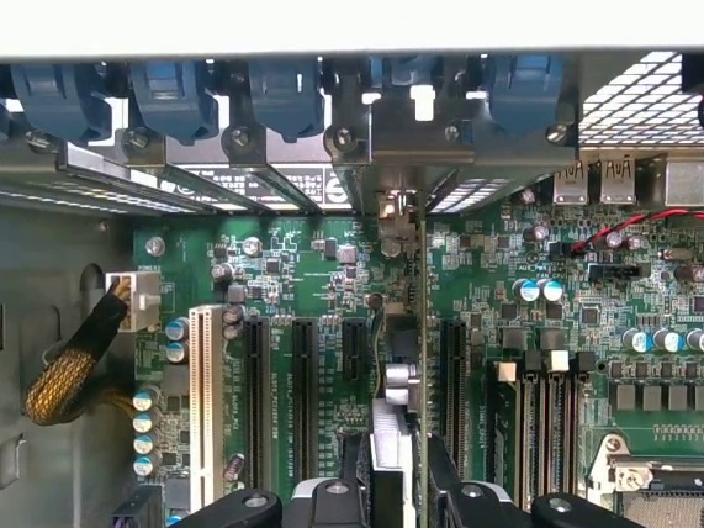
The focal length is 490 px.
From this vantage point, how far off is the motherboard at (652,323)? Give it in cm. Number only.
19.9
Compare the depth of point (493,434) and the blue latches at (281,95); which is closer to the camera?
blue latches at (281,95)
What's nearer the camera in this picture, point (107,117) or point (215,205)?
point (107,117)
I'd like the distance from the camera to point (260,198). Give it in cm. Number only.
16.0
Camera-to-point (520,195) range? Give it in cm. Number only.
19.3
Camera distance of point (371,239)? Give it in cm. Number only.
20.4
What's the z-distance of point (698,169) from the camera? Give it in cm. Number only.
17.0
